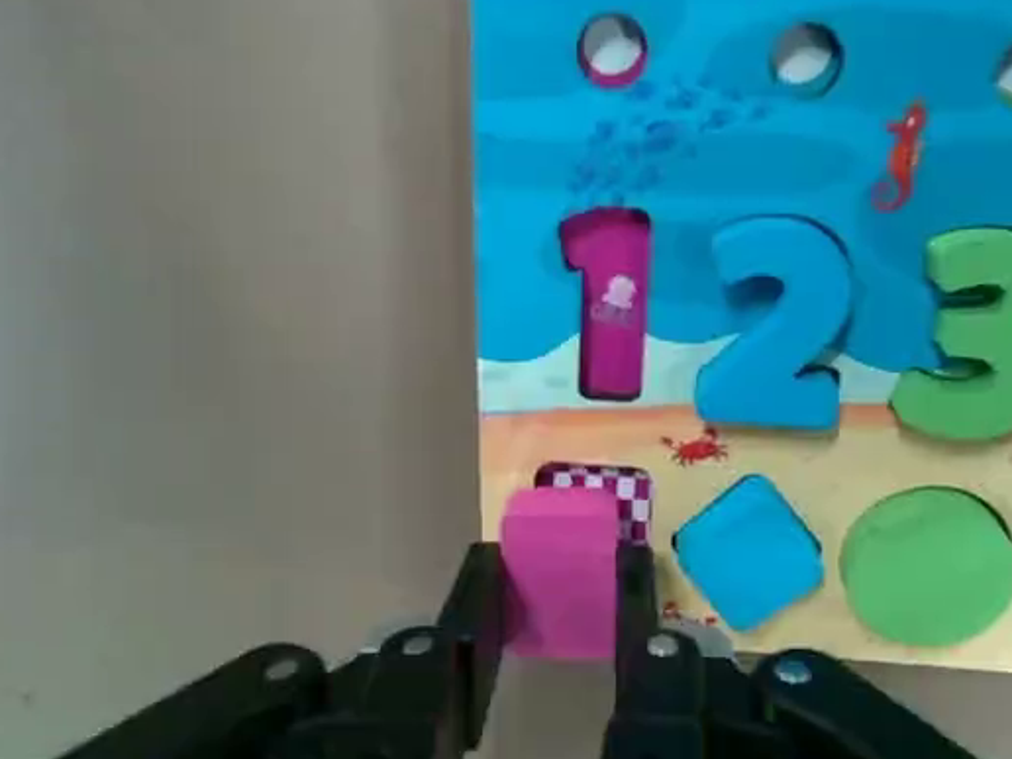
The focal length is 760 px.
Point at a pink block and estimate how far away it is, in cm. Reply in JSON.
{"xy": [557, 534], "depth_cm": 14.4}
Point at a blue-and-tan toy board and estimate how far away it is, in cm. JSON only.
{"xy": [850, 142], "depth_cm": 12.7}
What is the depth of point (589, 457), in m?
0.15
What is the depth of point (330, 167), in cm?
14.2
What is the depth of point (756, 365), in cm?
13.8
